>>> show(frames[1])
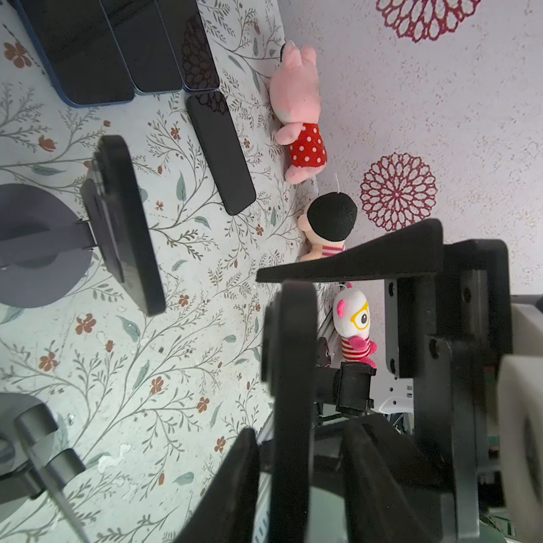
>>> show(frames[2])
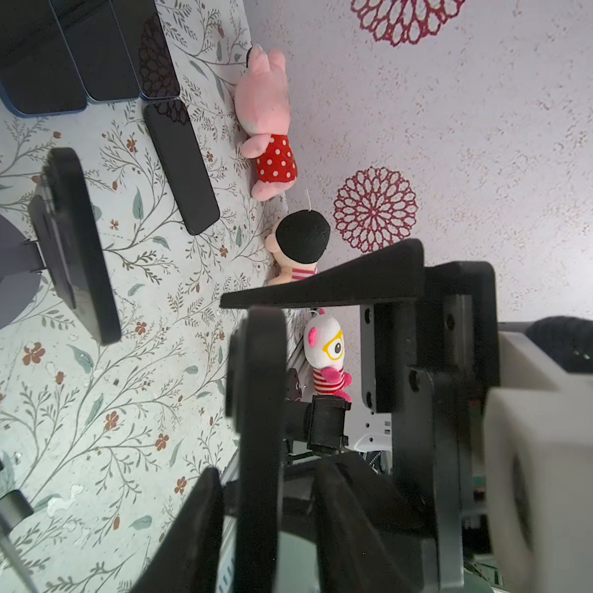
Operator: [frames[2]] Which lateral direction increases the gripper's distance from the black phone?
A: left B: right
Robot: B
